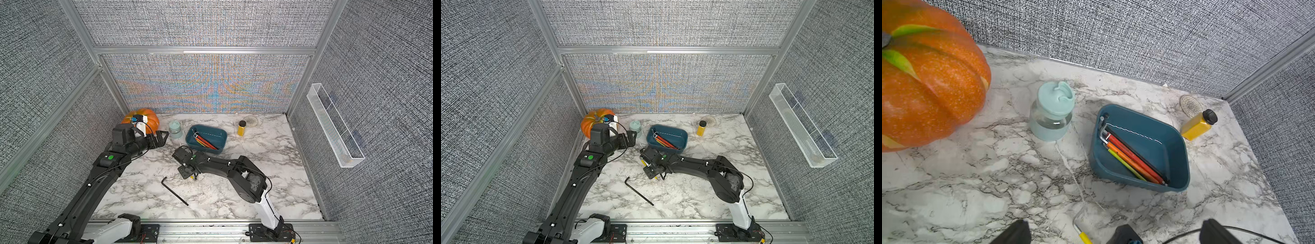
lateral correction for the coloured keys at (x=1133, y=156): right
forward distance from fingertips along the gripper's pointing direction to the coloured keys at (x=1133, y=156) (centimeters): 29.7
